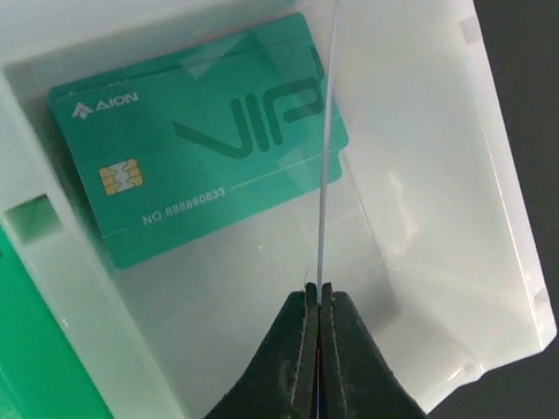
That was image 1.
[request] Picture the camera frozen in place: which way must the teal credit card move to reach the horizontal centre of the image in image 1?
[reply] right
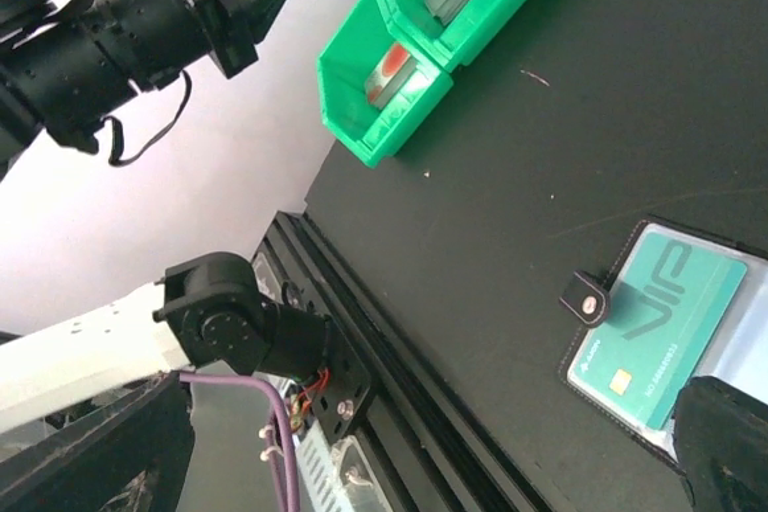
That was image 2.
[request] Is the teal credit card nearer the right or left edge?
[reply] right
